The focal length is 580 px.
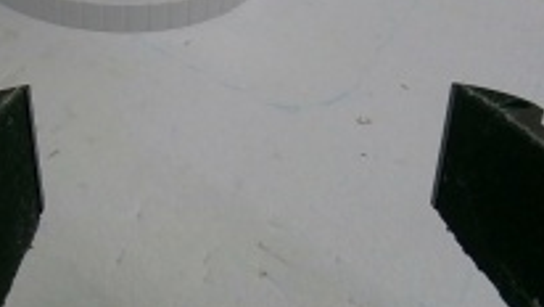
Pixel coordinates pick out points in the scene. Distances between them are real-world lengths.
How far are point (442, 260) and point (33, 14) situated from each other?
0.669 ft

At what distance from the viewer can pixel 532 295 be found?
94mm

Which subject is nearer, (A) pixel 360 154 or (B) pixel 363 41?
(A) pixel 360 154

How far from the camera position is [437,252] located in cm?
21.0

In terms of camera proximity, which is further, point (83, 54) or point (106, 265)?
point (83, 54)

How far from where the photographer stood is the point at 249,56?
26.5 centimetres

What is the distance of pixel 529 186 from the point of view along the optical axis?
0.095 metres

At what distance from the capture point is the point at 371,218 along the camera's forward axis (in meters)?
0.214

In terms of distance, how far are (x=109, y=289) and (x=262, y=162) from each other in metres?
0.078

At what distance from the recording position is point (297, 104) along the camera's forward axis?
24.8cm

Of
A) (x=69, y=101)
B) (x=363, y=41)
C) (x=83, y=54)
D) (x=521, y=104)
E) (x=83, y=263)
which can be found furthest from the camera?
(x=363, y=41)

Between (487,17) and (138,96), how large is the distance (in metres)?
0.196

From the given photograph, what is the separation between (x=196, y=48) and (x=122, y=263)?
11.7cm

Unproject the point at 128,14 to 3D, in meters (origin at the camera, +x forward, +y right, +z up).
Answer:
(0.257, -0.066, 0.064)

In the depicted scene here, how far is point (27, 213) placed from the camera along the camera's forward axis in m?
0.105

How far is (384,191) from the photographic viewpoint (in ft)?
0.735

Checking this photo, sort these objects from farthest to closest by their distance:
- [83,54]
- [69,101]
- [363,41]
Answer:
[363,41] → [83,54] → [69,101]

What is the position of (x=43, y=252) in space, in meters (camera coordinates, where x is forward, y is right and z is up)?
(0.178, -0.074, -0.032)

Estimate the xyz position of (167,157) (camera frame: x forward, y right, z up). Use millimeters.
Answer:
(215, -40, -1)

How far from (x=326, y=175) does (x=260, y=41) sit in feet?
0.276

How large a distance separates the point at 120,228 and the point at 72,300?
3.0cm

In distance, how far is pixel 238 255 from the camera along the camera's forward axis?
0.193 m

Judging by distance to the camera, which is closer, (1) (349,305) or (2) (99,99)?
(1) (349,305)
